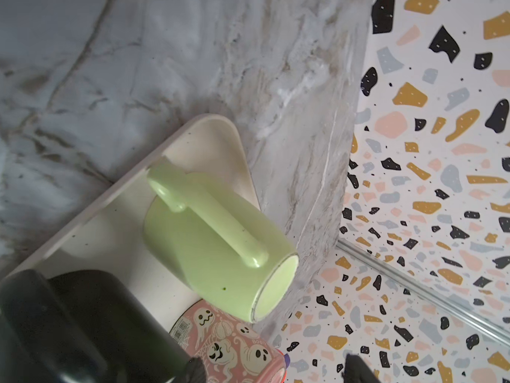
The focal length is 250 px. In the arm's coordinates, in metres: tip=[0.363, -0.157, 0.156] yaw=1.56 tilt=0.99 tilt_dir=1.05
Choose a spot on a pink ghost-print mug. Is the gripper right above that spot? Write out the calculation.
Pink ghost-print mug: at (233, 358)
Where the gripper would land: (86, 207)
Offset right in the picture ≈ 0.014 m
Offset up in the picture ≈ -0.178 m
Picture right, in the arm's axes = (cos(yaw), sin(yaw)) = (cos(1.56), sin(1.56)) = (0.011, 1.000)
Picture up, in the arm's axes = (-sin(yaw), cos(yaw)) = (-1.000, 0.011)
Move = offset right × picture right + offset up × picture up = 0.014 × (0.011, 1.000) + (-0.178) × (-1.000, 0.011) = (0.178, 0.012) m
Target = tip + move = (0.363, -0.157) + (0.178, 0.012) = (0.541, -0.145) m
Distance to move = √(0.178² + 0.012²) = 0.178 m
Lined up (within 0.02 m)? 0.178 ≥ 0.02, so no
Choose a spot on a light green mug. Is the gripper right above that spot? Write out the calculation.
Light green mug: at (209, 241)
Where the gripper would land: (86, 207)
Offset right in the picture ≈ 0.038 m
Offset up in the picture ≈ -0.031 m
Picture right, in the arm's axes = (cos(yaw), sin(yaw)) = (cos(1.56), sin(1.56)) = (0.011, 1.000)
Picture up, in the arm's axes = (-sin(yaw), cos(yaw)) = (-1.000, 0.011)
Move = offset right × picture right + offset up × picture up = 0.038 × (0.011, 1.000) + (-0.031) × (-1.000, 0.011) = (0.031, 0.038) m
Target = tip + move = (0.363, -0.157) + (0.031, 0.038) = (0.394, -0.119) m
Distance to move = √(0.031² + 0.038²) = 0.049 m
Lined up (within 0.02 m)? 0.049 ≥ 0.02, so no
